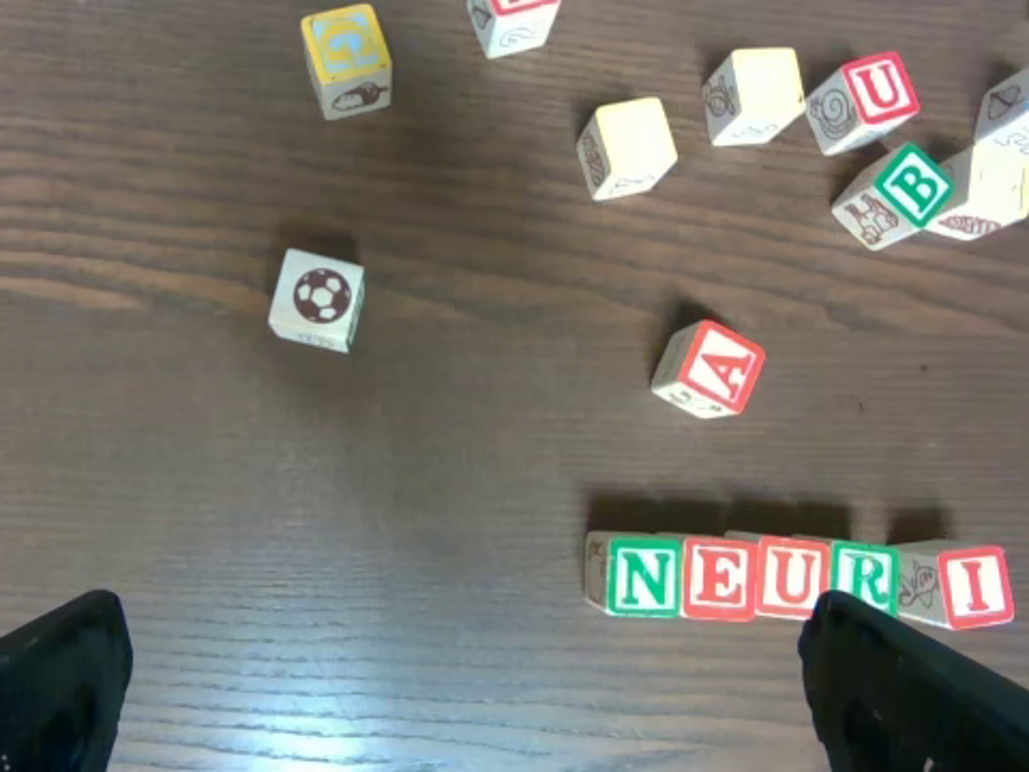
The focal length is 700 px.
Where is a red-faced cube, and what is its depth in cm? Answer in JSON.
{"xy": [708, 367], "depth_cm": 27.8}
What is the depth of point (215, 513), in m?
0.278
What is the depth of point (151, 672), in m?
0.268
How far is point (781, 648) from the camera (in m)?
0.299
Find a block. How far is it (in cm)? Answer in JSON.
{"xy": [341, 33], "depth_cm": 27.7}
